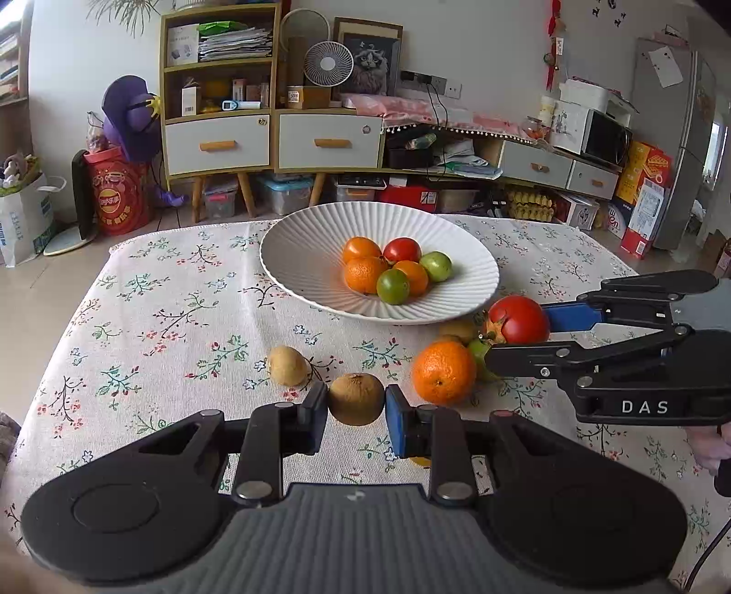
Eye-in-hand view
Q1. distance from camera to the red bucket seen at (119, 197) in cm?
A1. 97.9 cm.

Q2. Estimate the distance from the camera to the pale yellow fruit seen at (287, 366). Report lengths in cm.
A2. 20.9 cm.

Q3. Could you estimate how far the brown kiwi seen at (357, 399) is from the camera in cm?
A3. 14.0 cm.

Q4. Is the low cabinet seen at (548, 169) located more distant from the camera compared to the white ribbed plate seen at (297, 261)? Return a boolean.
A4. True

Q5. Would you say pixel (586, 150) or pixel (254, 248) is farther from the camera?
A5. Pixel (586, 150).

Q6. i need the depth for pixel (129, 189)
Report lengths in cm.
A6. 99.7 cm.

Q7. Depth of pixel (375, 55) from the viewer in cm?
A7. 109.2 cm.

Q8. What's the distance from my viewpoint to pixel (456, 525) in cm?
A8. 5.0 cm.

